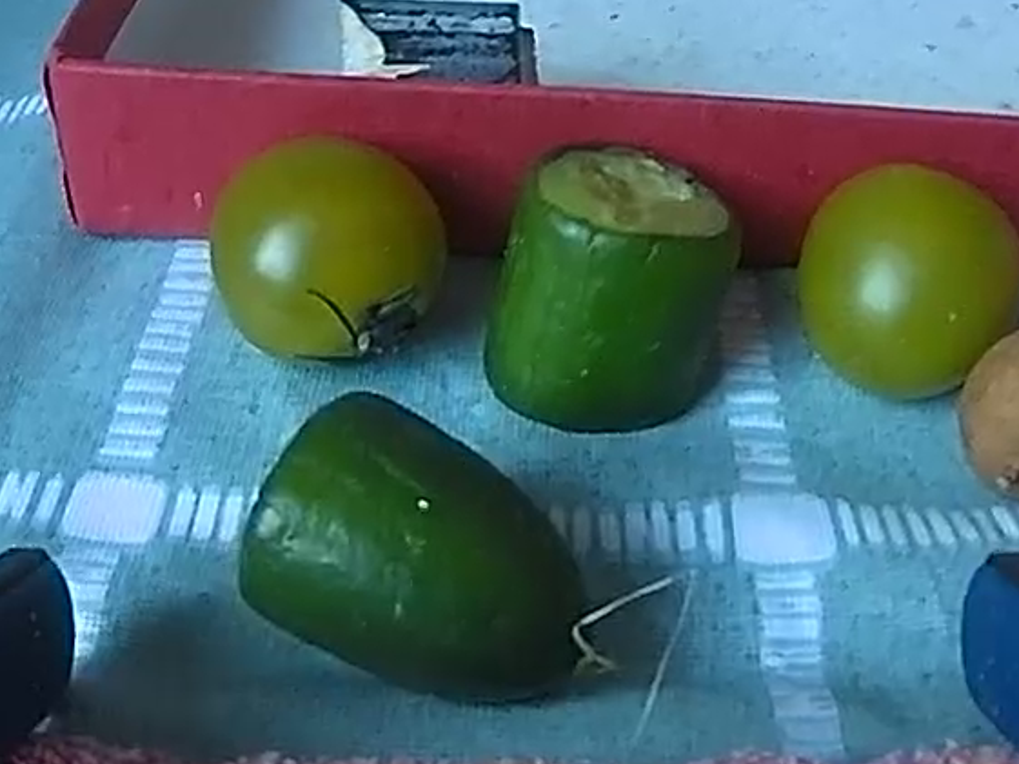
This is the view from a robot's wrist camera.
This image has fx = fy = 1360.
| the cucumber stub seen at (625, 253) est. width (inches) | 1.2 |
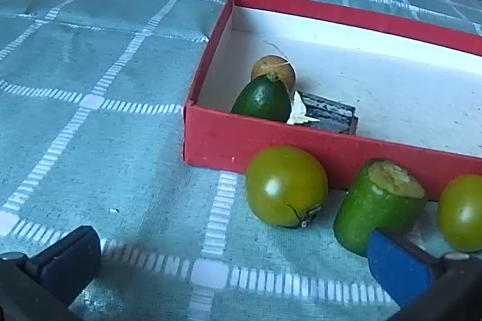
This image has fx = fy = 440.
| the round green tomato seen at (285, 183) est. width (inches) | 1.3 |
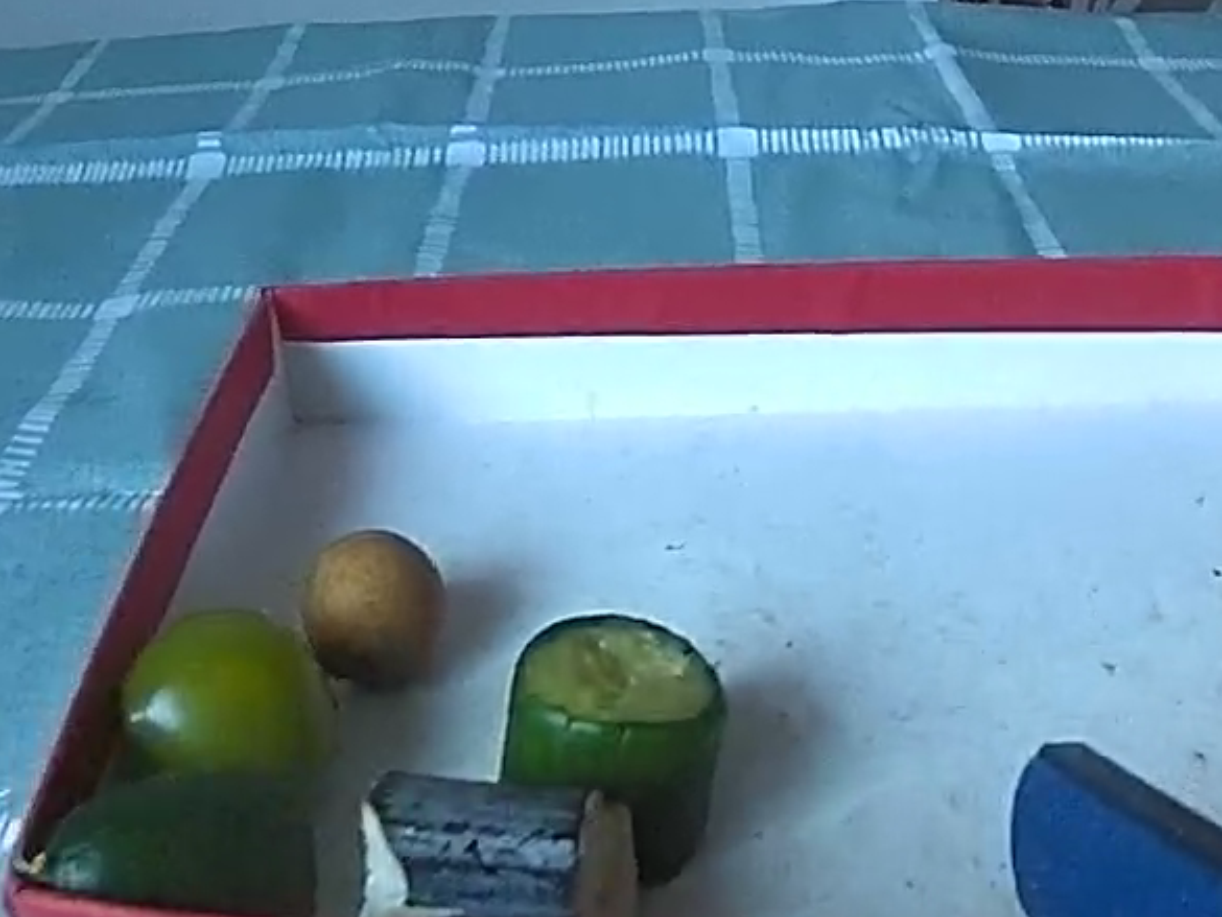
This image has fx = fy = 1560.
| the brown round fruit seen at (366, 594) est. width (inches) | 0.9 |
